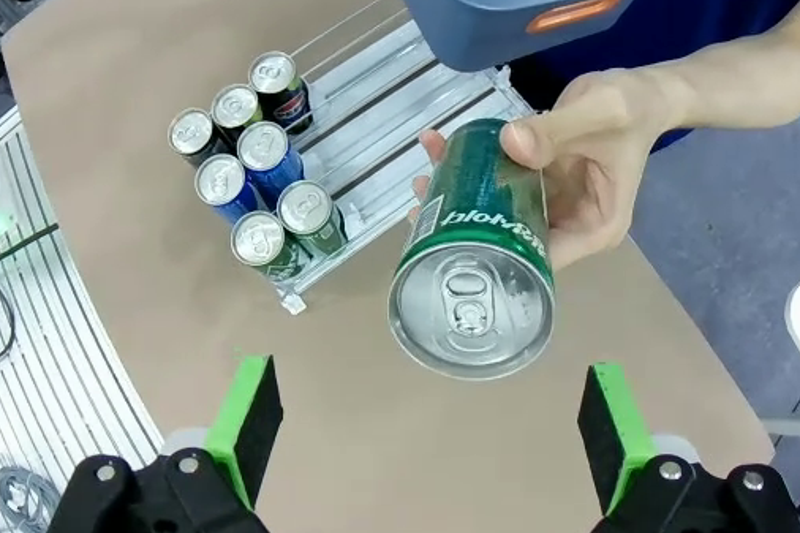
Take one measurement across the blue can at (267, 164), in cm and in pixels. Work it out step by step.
Physical size ≈ 5.0 cm
Opposite edges: (250, 175), (293, 149)
Apparent size = √((293 − 250)² + (175 − 149)²) = 50 px
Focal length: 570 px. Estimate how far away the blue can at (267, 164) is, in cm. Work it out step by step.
Distance = focal length × physical size ÷ apparent size = 570 × 5.0 ÷ 50 = 57.0 cm
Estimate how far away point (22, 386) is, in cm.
73.5
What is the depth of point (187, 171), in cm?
68.7
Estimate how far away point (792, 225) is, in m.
1.576
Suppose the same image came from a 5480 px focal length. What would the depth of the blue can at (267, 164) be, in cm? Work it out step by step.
Distance = focal length × physical size ÷ apparent size = 5480 × 5.0 ÷ 50 = 548.0 cm
